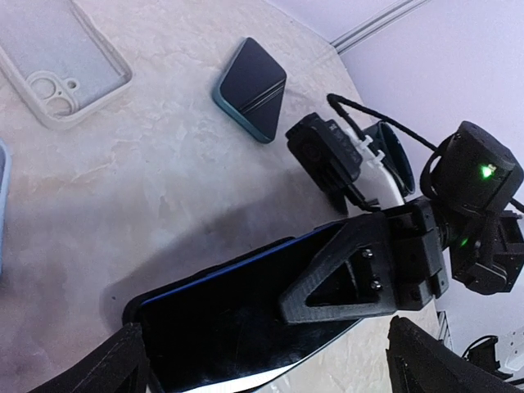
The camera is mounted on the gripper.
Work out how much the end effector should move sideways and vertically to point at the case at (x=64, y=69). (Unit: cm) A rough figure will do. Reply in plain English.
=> Lining the jaws up with the case at (x=64, y=69) requires a translation of 13 centimeters to the left and 10 centimeters up.
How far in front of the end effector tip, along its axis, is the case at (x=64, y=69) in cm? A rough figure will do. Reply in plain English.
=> In the pointing direction, the distance still to close between the jaws and the case at (x=64, y=69) is 10 centimeters.
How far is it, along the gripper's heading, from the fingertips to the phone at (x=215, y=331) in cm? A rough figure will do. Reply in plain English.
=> The along-axis distance from the fingertips to the phone at (x=215, y=331) works out to 3 centimeters.
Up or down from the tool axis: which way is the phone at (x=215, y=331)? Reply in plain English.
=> To aim directly at the phone at (x=215, y=331), the end effector must shift, in its own frame, down.
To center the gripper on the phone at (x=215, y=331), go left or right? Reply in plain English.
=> Measured against the claw, the phone at (x=215, y=331) lies left.
